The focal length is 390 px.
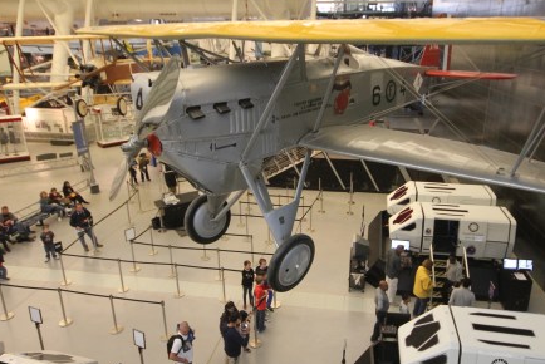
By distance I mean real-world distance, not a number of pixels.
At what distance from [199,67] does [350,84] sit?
238 centimetres

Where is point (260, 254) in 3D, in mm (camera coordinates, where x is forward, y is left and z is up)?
(8118, 215, -1446)

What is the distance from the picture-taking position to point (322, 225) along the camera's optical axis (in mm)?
9862

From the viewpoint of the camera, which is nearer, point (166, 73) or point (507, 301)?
point (166, 73)

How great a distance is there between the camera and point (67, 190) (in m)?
10.9

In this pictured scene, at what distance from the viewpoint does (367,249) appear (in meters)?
7.82

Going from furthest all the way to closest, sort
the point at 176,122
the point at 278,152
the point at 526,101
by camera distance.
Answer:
the point at 526,101
the point at 278,152
the point at 176,122

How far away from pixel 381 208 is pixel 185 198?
530 centimetres

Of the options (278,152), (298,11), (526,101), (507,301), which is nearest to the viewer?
(278,152)

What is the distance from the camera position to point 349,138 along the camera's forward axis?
15.8 feet

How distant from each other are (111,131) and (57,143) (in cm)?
246

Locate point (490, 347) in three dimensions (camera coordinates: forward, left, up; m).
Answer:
(4.31, -2.45, -1.85)

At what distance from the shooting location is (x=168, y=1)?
23001mm

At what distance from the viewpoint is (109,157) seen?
632 inches

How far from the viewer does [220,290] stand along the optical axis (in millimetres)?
7608

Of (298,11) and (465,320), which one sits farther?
(298,11)

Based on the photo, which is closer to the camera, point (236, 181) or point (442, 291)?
point (236, 181)

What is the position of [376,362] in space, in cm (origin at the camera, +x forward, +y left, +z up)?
(543, -143, -246)

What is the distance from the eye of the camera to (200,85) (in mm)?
4231

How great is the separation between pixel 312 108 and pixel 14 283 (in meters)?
7.11

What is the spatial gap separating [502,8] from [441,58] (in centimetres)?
332

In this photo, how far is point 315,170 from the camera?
1176 centimetres

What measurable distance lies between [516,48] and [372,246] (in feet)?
21.0
